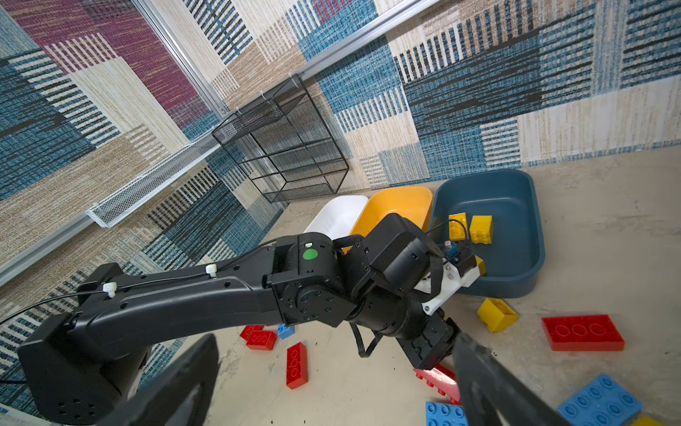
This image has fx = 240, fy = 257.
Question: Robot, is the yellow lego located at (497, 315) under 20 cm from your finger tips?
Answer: no

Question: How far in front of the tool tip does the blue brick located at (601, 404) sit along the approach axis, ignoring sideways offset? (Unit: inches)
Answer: 2.7 in

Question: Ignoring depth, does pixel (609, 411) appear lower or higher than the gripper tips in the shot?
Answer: lower

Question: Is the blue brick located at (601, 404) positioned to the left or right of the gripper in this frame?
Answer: right

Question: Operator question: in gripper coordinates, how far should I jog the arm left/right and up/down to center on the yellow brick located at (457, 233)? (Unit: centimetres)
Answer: 24.2 cm right; 16.1 cm down

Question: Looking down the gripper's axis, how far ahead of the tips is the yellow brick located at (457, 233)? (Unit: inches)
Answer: 13.2 in

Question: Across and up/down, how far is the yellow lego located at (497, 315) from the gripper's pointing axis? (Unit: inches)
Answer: 9.0 in right; 7.3 in down

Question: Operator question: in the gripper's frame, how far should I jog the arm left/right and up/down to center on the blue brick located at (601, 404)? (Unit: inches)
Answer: 10.6 in right; 7.3 in down

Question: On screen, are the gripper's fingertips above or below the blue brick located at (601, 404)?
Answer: above

